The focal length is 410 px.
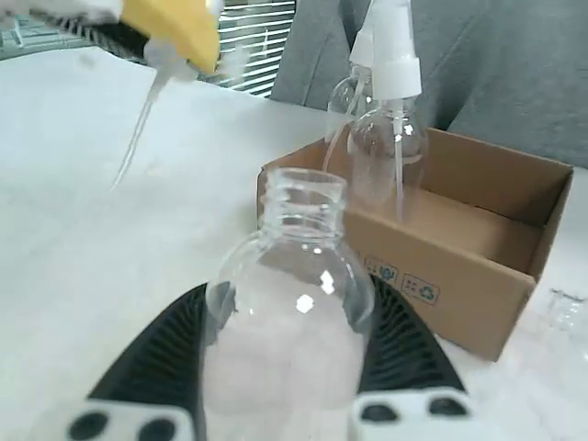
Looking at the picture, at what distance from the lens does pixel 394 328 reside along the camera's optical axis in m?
0.104

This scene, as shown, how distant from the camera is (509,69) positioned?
380 mm

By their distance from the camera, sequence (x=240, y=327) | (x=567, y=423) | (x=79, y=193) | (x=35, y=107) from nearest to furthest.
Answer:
(x=240, y=327) → (x=567, y=423) → (x=79, y=193) → (x=35, y=107)

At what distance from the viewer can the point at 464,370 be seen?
0.663 ft

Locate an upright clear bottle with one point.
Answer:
[296,230]

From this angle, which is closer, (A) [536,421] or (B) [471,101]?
(A) [536,421]

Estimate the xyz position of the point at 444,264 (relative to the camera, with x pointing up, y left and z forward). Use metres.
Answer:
(-0.020, -0.065, 0.191)

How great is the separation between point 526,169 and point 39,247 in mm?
327

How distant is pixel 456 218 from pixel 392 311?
0.224 m

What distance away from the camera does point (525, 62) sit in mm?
369

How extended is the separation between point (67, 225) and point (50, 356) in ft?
0.376

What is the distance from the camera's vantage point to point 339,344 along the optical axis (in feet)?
0.352

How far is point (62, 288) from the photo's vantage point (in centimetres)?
23.4

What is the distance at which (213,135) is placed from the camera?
429 mm

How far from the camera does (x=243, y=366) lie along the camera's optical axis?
0.348ft

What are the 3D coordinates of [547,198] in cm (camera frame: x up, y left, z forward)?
(1.5, -16.9, 28.7)

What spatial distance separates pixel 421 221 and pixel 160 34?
0.733ft

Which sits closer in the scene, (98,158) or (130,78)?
(98,158)
